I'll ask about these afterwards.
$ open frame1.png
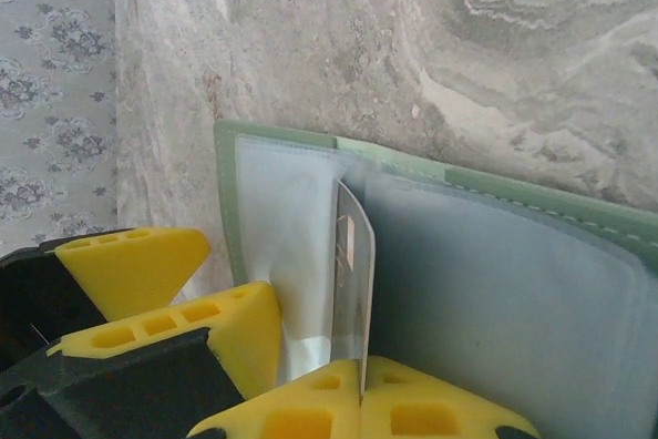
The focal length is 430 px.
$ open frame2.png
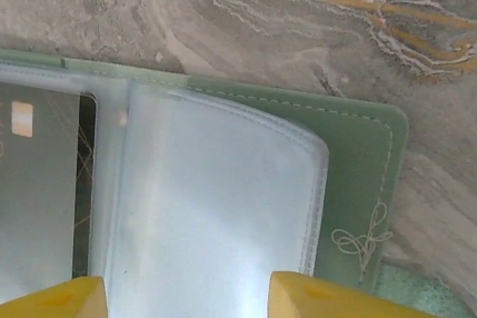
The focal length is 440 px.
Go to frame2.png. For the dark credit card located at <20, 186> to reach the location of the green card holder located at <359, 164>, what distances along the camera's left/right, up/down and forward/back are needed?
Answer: Right by 10.1 centimetres, up by 1.0 centimetres, back by 3.4 centimetres
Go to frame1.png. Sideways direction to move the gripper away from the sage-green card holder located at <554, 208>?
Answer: Left
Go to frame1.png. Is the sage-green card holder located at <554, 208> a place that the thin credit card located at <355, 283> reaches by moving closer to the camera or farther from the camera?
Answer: Closer
